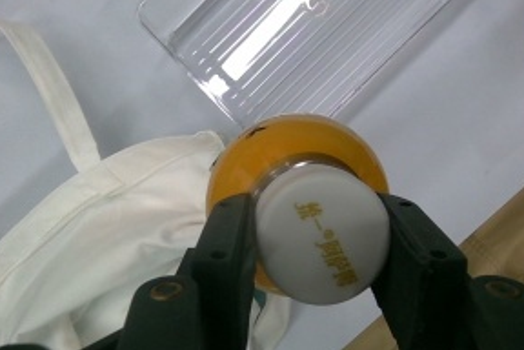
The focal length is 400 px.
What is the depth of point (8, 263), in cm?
34.9
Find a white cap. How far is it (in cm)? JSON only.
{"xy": [321, 214], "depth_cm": 9.0}
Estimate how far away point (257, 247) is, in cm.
9.3
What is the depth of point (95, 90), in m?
0.367
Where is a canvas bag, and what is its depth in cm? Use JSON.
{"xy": [104, 236], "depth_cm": 31.2}
